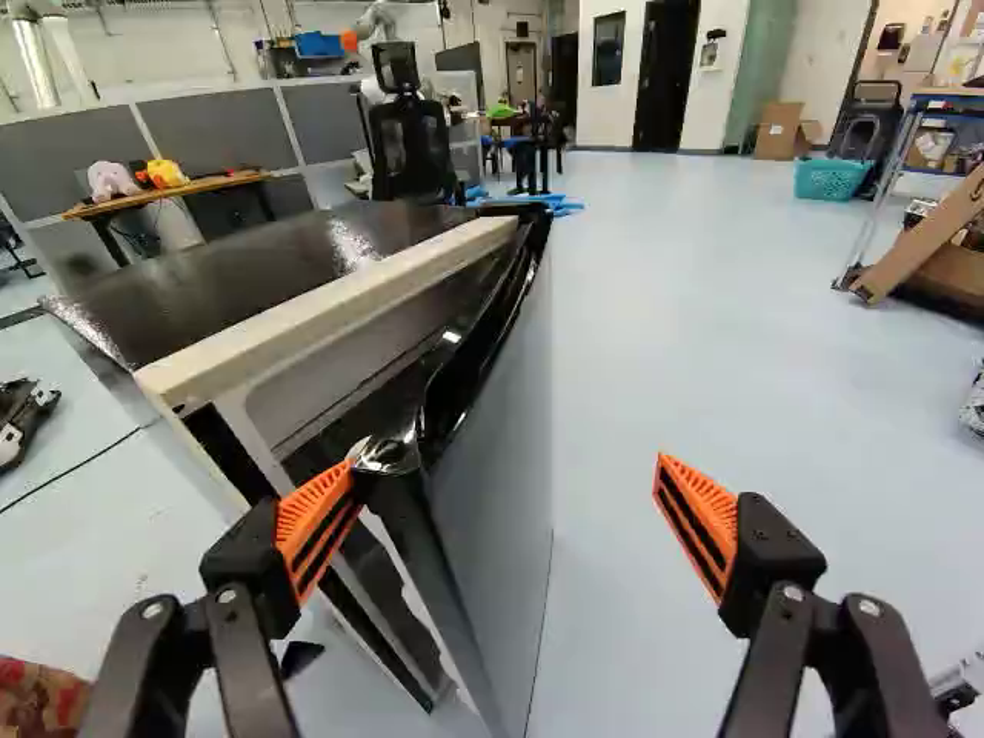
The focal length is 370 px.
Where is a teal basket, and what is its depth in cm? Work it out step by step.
Position in the image: (832, 180)
Edge pixels: (834, 159), (834, 200)
Apparent span = 200 - 159 = 41 px
Physical span ≈ 33.9 cm
Depth = focal length × physical span / apparent span = 370 × 33.9 / 41 = 305.9 cm
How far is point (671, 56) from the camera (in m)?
5.632
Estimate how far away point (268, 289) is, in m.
0.335
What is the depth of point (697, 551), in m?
0.140
